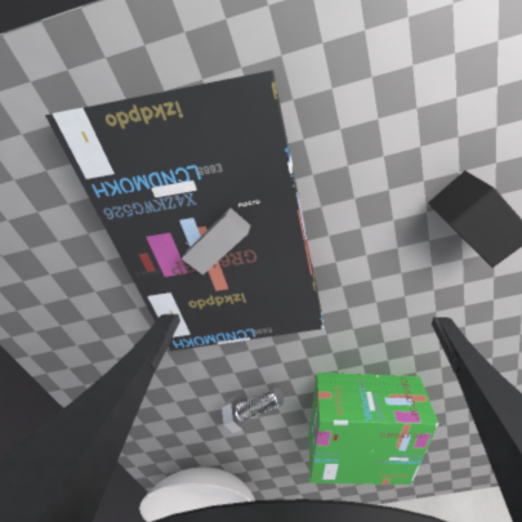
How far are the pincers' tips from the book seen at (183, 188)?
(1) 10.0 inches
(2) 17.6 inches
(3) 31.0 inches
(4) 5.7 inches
(4)
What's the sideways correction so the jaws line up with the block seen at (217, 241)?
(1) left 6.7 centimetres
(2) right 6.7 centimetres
(1)
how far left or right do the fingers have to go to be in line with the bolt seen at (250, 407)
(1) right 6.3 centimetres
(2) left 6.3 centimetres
(2)
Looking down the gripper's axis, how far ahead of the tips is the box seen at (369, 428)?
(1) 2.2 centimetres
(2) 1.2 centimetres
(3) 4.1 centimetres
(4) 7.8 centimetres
(4)
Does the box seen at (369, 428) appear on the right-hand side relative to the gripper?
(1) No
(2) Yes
(2)
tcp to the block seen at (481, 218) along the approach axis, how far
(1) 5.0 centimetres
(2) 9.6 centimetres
(2)
